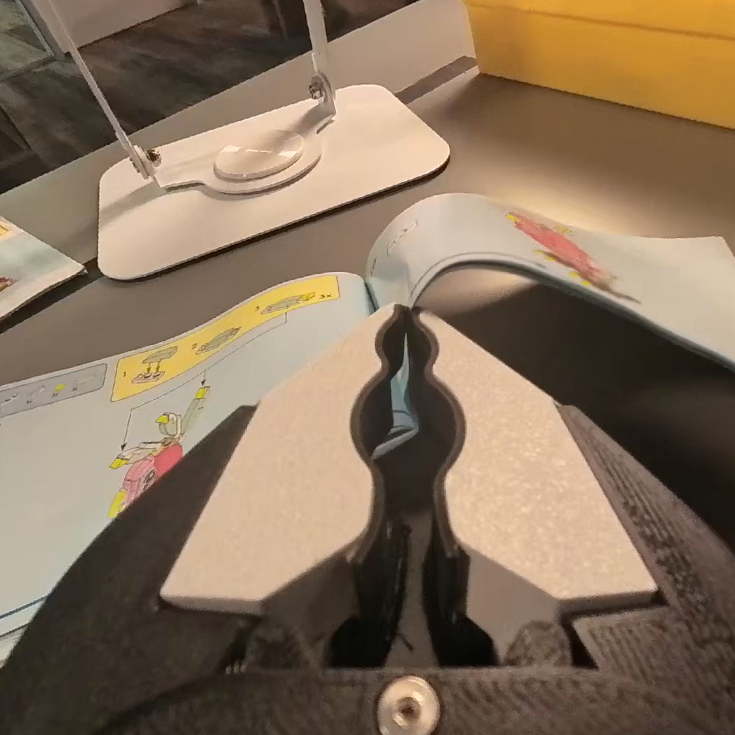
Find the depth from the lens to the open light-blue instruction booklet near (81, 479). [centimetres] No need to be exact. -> Depth: 22 cm.
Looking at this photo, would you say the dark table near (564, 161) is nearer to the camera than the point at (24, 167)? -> Yes.
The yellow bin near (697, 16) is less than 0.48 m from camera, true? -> Yes.
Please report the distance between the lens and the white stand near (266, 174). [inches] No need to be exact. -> Roughly 13 in.
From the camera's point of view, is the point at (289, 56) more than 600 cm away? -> No.
